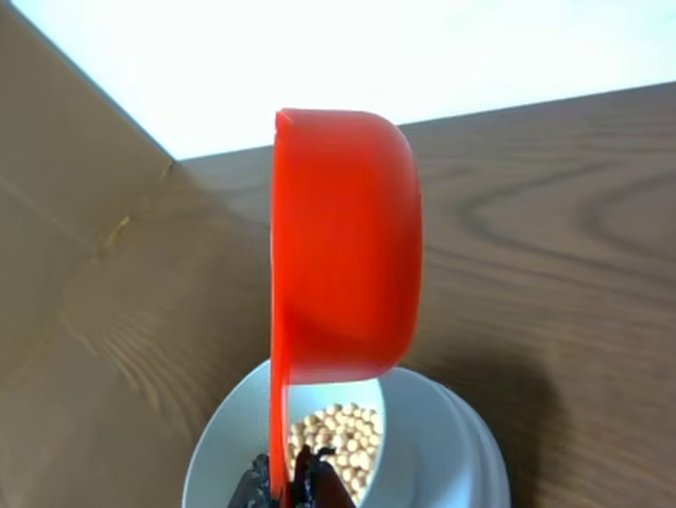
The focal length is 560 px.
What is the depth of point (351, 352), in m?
0.103
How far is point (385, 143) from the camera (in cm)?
10.7
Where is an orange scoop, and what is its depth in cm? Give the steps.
Position in the image: (345, 193)
Opposite edges: (272, 309), (416, 311)
Apparent size = sqrt((416 - 272)**2 + (311 - 309)**2) = 144 px
True size ~ 2.7 cm
Distance = focal length * true size / apparent size = 560 * 2.7 / 144 = 10.5 cm
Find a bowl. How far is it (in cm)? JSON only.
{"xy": [234, 436], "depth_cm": 30.7}
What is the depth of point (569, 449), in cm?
25.6
